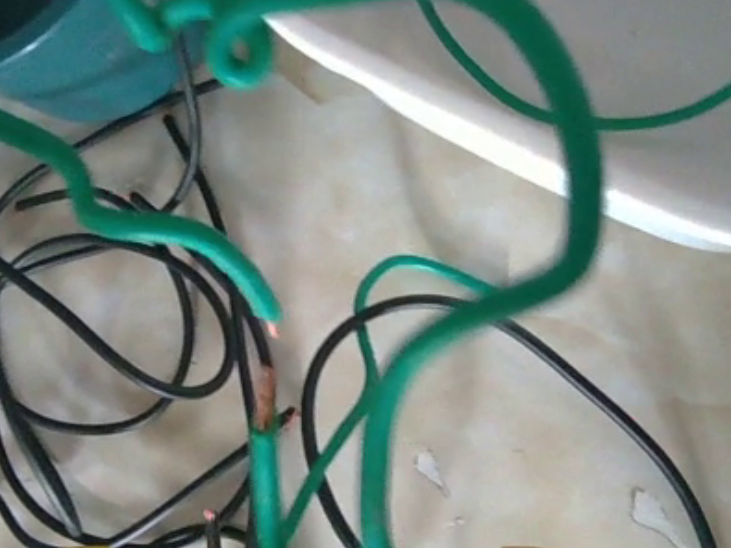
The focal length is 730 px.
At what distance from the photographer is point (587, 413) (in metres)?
0.179

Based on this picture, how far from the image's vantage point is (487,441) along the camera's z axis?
18.3 centimetres

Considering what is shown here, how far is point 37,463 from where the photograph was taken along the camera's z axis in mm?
206

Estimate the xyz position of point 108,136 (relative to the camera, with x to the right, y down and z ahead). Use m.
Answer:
(-0.081, -0.043, 0.225)

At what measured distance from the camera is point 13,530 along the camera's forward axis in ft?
0.670

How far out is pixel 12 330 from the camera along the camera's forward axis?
8.81 inches

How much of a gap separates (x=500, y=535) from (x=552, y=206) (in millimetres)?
83

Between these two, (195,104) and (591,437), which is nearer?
(591,437)

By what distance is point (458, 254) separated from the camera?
0.632 ft

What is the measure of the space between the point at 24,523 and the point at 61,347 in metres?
0.055

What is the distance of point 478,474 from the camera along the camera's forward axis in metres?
0.182

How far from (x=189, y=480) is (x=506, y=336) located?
9.6 cm

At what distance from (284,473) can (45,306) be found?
0.281 feet

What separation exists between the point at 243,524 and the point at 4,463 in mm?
79

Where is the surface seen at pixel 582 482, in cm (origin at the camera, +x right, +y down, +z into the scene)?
(5.1, 5.0, 17.6)

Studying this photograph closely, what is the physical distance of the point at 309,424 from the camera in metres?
0.193

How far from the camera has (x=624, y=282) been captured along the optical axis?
0.595 feet

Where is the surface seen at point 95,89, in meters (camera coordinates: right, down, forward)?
(-0.072, -0.049, 0.189)

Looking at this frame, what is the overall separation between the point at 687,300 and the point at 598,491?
0.050m

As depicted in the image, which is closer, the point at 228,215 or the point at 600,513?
the point at 600,513

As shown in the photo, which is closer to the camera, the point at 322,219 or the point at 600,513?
the point at 600,513
